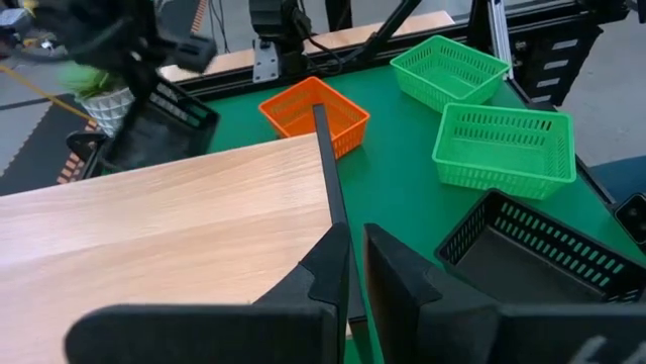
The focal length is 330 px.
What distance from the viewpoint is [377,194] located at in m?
0.455

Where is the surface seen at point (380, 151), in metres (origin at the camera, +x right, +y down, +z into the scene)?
(0.084, -0.051, 0.505)

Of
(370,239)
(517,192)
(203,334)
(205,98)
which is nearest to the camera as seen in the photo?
(203,334)

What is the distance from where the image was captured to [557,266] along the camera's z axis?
350 mm

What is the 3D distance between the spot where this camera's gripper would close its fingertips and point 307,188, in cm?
18.4

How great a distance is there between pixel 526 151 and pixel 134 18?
50.2 centimetres

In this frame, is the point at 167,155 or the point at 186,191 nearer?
the point at 186,191

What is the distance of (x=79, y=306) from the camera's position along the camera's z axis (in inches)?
9.85

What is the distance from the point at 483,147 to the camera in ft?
1.553

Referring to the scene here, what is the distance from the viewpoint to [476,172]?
0.400 meters

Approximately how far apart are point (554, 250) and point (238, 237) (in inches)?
12.80

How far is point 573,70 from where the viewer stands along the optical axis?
2.368 ft

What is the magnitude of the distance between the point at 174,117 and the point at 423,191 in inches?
13.11

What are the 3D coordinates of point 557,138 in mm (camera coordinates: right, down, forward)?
(303, -60, 423)

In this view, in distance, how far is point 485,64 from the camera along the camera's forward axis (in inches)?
20.96

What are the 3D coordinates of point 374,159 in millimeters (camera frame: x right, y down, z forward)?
(75, -38, 498)

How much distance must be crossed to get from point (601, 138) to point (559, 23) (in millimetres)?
1165

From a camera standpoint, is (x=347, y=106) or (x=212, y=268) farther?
(x=347, y=106)

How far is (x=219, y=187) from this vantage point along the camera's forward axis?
309 mm

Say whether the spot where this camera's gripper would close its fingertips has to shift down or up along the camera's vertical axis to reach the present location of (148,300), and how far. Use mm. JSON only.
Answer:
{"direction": "down", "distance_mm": 69}

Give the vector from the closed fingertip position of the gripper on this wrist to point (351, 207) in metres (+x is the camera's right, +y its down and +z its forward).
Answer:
(0.025, 0.013, 0.337)

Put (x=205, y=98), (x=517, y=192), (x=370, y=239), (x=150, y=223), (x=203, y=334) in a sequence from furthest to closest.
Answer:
(x=205, y=98) → (x=517, y=192) → (x=150, y=223) → (x=370, y=239) → (x=203, y=334)

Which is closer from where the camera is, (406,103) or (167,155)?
(167,155)

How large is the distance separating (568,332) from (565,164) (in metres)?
0.431

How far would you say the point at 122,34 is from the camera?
0.309m

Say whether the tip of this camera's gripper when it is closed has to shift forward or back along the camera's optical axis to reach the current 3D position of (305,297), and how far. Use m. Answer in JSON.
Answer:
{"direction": "back", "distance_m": 0.049}

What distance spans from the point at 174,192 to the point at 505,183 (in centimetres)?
37.6
